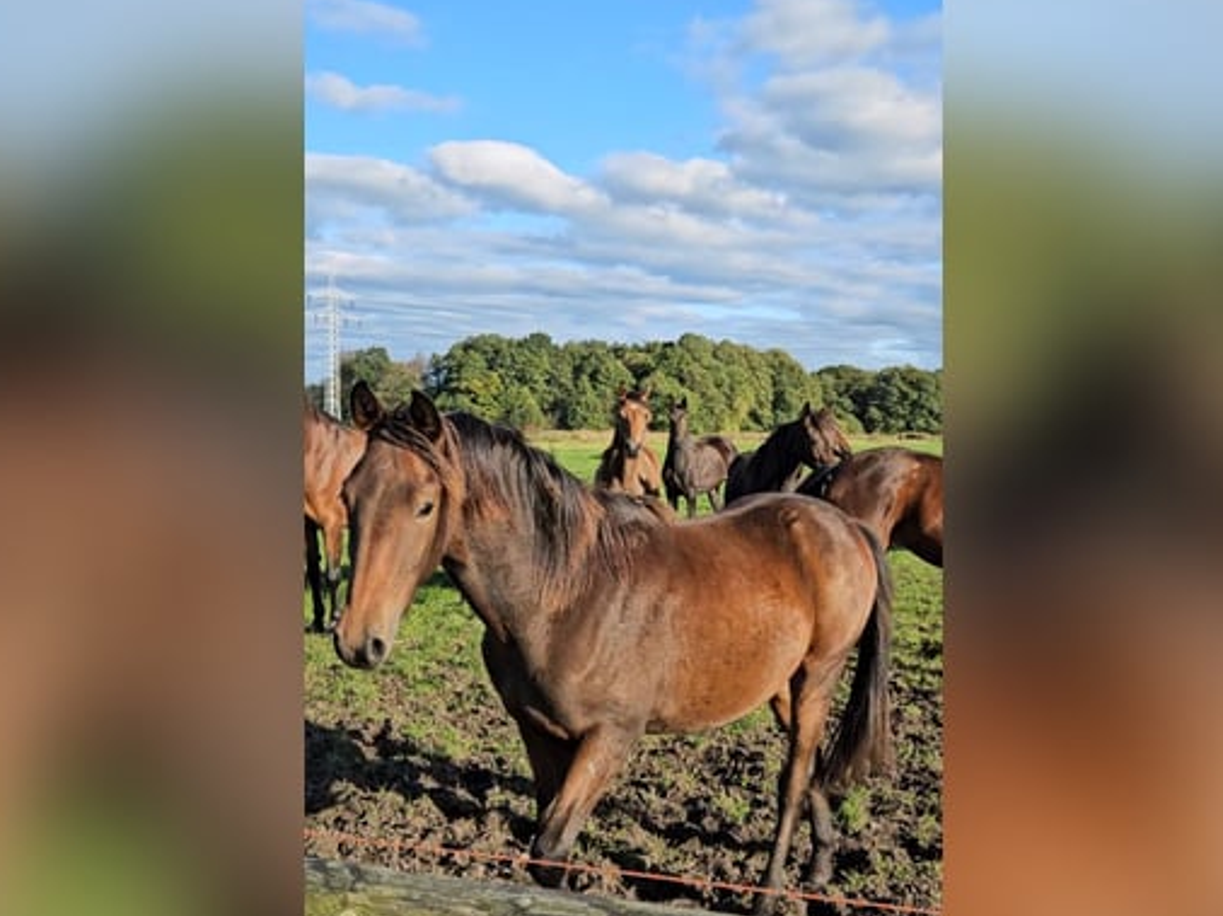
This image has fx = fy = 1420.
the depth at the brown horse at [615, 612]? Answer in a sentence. The camera is separated from the brown horse at [615, 612] by 4.16m.
